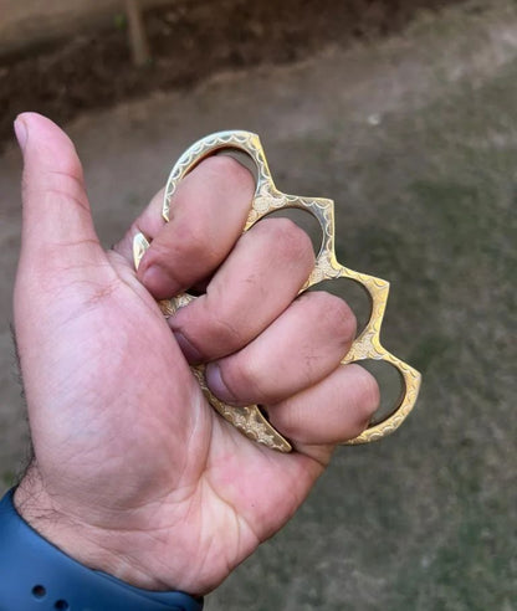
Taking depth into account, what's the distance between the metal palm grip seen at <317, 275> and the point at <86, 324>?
around 2.9 in

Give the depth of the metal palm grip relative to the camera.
around 14.4 in

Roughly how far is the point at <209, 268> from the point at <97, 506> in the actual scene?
around 3.2 in

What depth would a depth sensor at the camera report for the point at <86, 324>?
around 13.8 in

